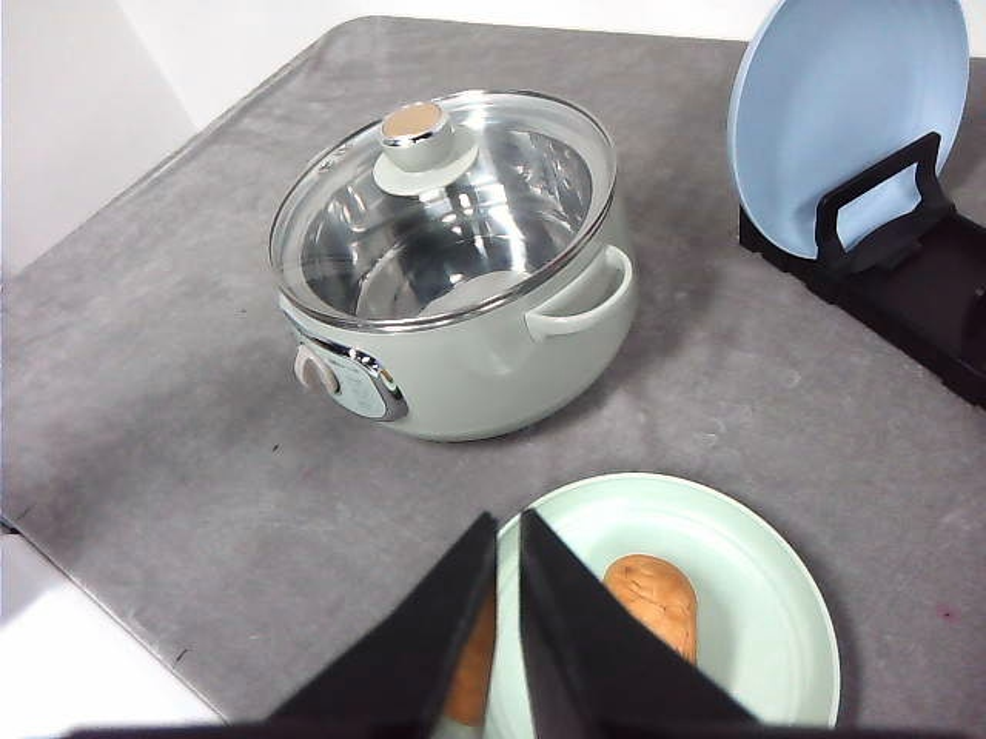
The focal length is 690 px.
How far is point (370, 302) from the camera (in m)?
0.534
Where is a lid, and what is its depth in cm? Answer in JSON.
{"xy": [450, 207], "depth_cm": 56.0}
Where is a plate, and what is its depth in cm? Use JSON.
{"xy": [768, 647], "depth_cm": 36.6}
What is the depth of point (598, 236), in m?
0.418
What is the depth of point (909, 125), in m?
0.507
